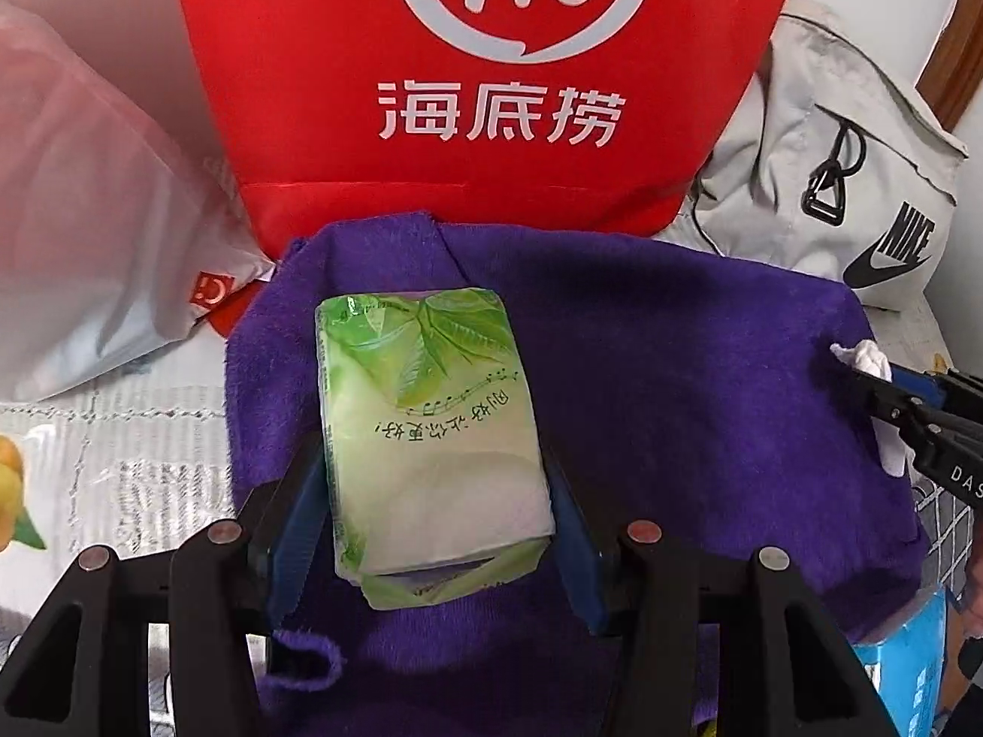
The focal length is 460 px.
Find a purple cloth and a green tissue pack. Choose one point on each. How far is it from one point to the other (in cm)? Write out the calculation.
Purple cloth: pixel (685, 378), depth ≈ 20.6 cm
Green tissue pack: pixel (438, 483), depth ≈ 9.9 cm
Gap in the image plane ≈ 12.5 cm
Depth gap = 20.6 - 9.9 = 10.7 cm
Distance = sqrt(gap in the image plane^2 + depth gap^2) = sqrt(12.5^2 + 10.7^2) = 16.5 cm
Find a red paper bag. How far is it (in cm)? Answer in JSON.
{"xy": [459, 11], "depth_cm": 12.3}
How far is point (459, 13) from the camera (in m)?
0.124
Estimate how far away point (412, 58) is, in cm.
13.9
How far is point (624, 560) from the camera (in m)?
0.072
